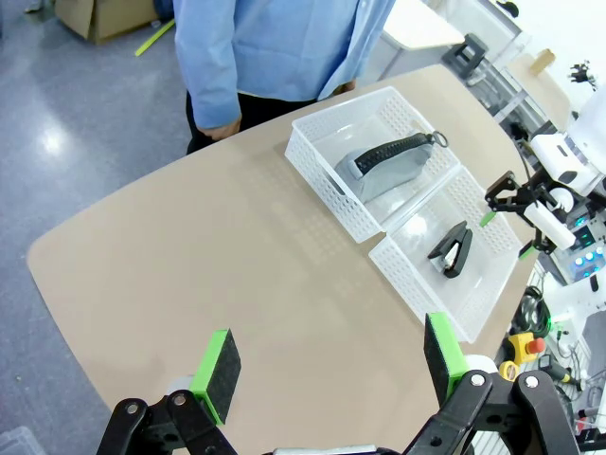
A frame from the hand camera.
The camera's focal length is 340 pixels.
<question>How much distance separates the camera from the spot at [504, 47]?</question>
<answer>The depth is 290.3 cm.</answer>
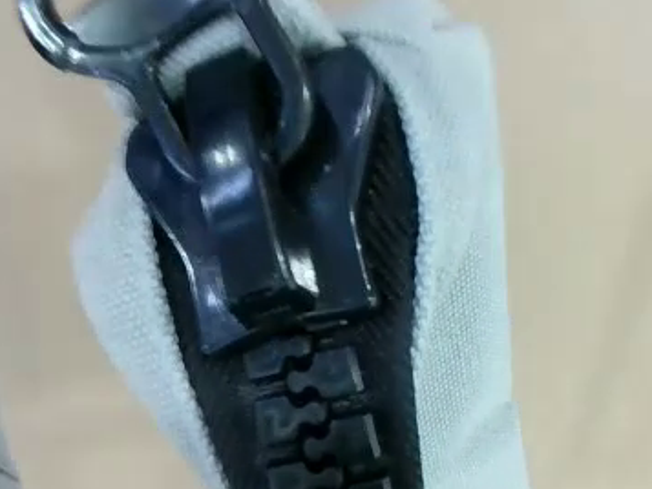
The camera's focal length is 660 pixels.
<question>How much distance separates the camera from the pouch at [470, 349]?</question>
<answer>The depth is 12.5 cm.</answer>
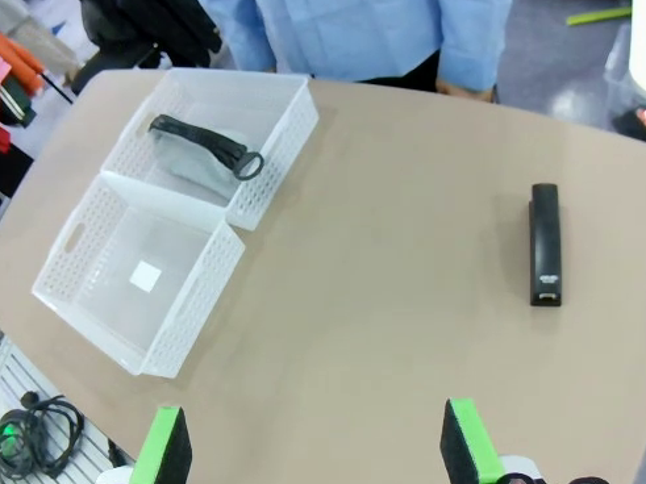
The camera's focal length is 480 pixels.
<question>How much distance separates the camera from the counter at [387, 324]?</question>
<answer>The depth is 49.3 cm.</answer>
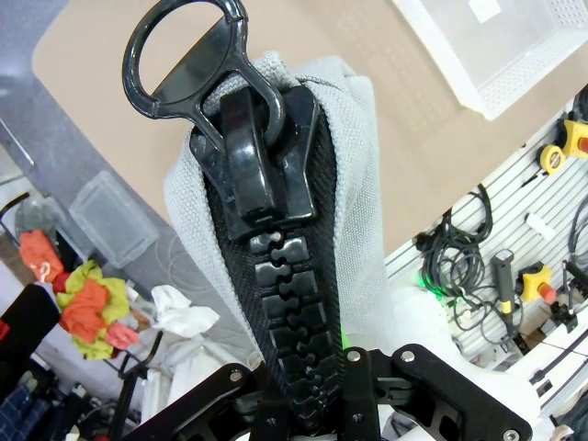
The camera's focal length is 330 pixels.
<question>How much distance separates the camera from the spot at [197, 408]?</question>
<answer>The depth is 8.8 cm.</answer>
